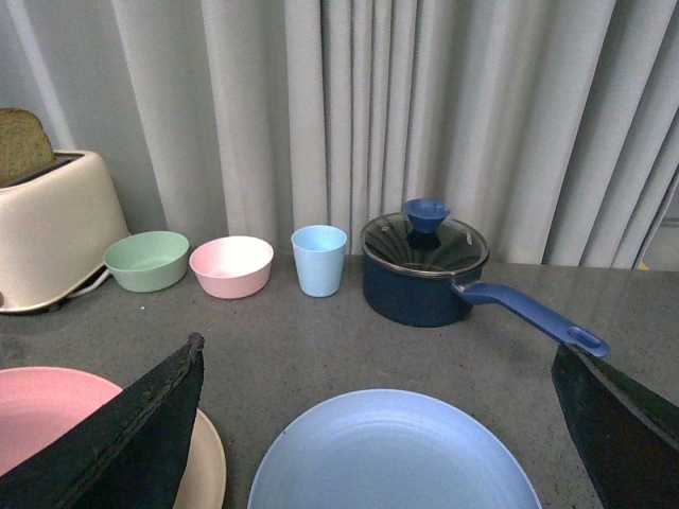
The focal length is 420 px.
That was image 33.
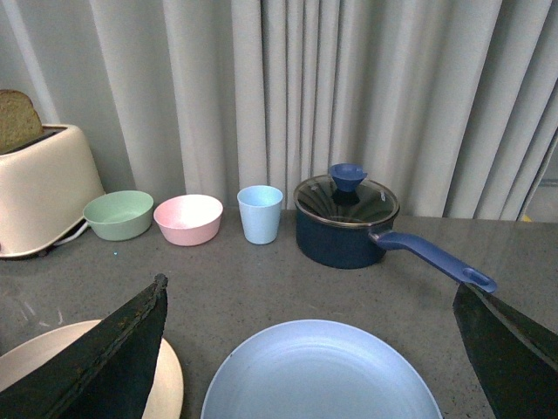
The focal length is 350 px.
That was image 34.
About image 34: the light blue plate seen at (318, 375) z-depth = 14.9 in
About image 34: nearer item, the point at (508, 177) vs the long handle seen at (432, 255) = the long handle seen at (432, 255)
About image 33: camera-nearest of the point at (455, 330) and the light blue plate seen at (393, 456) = the light blue plate seen at (393, 456)
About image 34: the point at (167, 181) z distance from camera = 28.8 in
